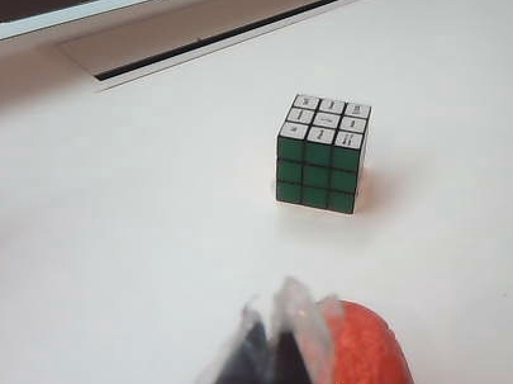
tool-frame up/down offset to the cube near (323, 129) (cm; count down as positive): 12
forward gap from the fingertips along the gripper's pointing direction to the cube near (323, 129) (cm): 27
